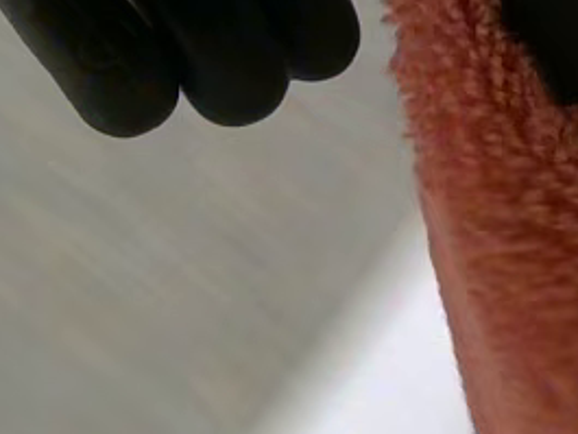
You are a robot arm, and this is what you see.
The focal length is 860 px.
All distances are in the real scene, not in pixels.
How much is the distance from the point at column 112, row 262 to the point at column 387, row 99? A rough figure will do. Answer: 208 mm
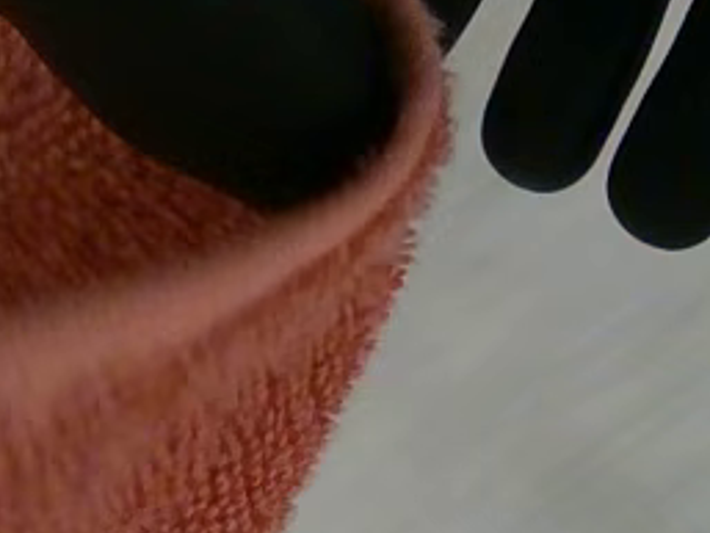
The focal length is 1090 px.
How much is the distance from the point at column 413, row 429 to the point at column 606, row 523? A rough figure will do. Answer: 106 mm
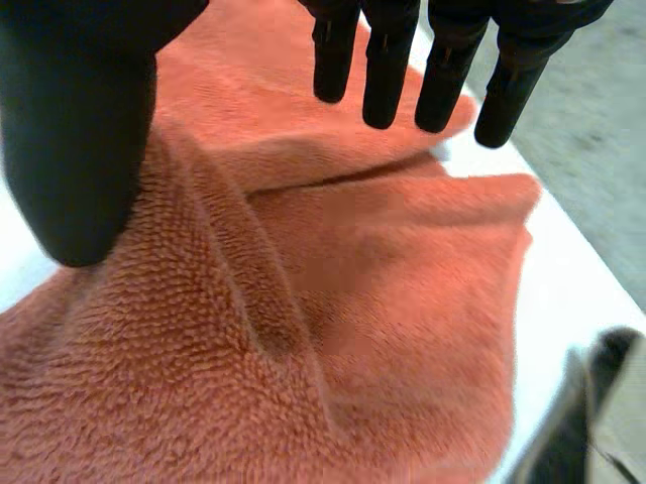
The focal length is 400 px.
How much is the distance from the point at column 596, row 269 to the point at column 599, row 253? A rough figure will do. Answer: 62 mm
